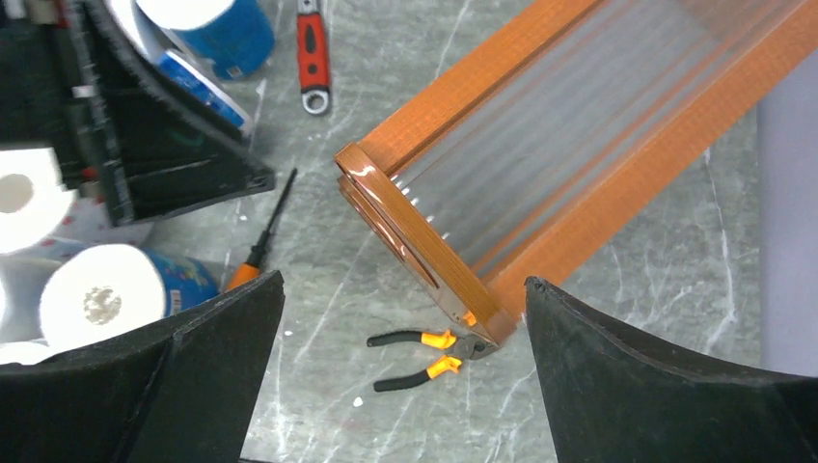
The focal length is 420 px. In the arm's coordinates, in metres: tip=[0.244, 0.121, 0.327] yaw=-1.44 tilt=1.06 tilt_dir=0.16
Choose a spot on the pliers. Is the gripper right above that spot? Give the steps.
Pliers: at (467, 347)
Where the gripper would land: (425, 301)
Offset right in the picture ~ 0.045 m
Offset up in the picture ~ -0.049 m
Picture right, in the arm's axes = (cos(yaw), sin(yaw)) = (cos(-1.44), sin(-1.44)) = (0.130, -0.991)
Picture up, in the arm's axes = (-sin(yaw), cos(yaw)) = (0.991, 0.130)
Move = offset right * picture right + offset up * picture up = 0.045 * (0.130, -0.991) + (-0.049) * (0.991, 0.130) = (-0.043, -0.051) m
Goal = tip + move = (0.244, 0.121) + (-0.043, -0.051) = (0.201, 0.070) m
Distance to move = sqrt((-0.043)**2 + (-0.051)**2) = 0.067 m
Lined up (within 0.02 m)? 0.067 >= 0.02, so no
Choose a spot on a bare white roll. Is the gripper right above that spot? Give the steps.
Bare white roll: at (103, 293)
Where the gripper would land: (425, 301)
Offset right in the picture ~ -0.282 m
Offset up in the picture ~ 0.002 m
Picture right, in the arm's axes = (cos(yaw), sin(yaw)) = (cos(-1.44), sin(-1.44)) = (0.130, -0.991)
Picture up, in the arm's axes = (-sin(yaw), cos(yaw)) = (0.991, 0.130)
Move = offset right * picture right + offset up * picture up = -0.282 * (0.130, -0.991) + 0.002 * (0.991, 0.130) = (-0.035, 0.280) m
Goal = tip + move = (0.244, 0.121) + (-0.035, 0.280) = (0.209, 0.401) m
Distance to move = sqrt((-0.035)**2 + 0.280**2) = 0.282 m
Lined up (within 0.02 m)? 0.282 >= 0.02, so no
